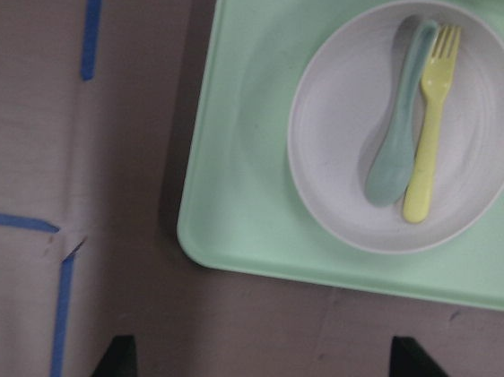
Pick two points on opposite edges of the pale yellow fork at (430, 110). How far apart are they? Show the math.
Real size ~ 16.5 cm
Endpoints: (411, 222), (446, 25)
Size in the image = sqrt((446 - 411)**2 + (222 - 25)**2) = 200 px
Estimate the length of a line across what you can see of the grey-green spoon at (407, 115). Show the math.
Real size ~ 15.4 cm
Endpoints: (379, 206), (437, 24)
Size in the image = sqrt((437 - 379)**2 + (206 - 24)**2) = 191 px
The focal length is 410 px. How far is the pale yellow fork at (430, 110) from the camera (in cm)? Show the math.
Depth = focal length * real size / size in the image = 410 * 16.5 / 200 = 33.8 cm
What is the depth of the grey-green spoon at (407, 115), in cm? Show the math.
Depth = focal length * real size / size in the image = 410 * 15.4 / 191 = 33.1 cm
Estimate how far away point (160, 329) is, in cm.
37.8
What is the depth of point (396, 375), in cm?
14.1
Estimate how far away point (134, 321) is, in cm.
37.3
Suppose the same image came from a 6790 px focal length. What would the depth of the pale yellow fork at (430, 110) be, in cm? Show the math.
Depth = focal length * real size / size in the image = 6790 * 16.5 / 200 = 560.2 cm
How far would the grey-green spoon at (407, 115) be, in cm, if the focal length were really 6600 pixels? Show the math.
Depth = focal length * real size / size in the image = 6600 * 15.4 / 191 = 532.1 cm
